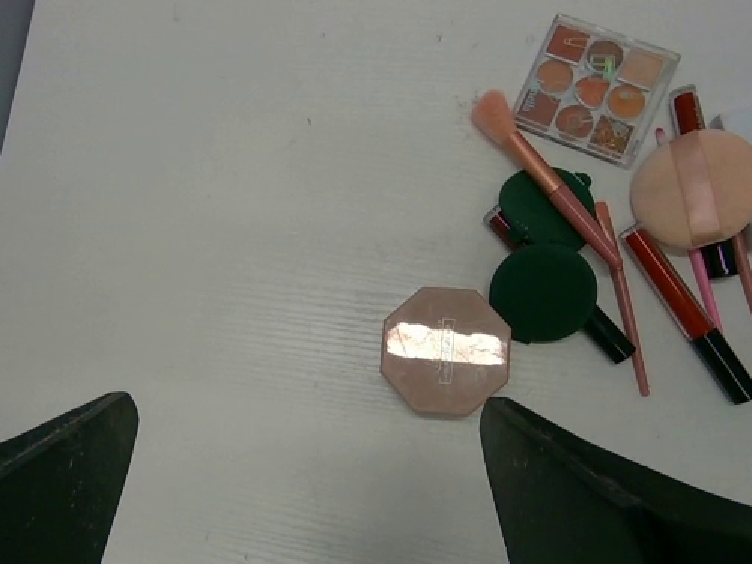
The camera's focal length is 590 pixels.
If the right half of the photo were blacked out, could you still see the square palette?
no

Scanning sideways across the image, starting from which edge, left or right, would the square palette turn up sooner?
right

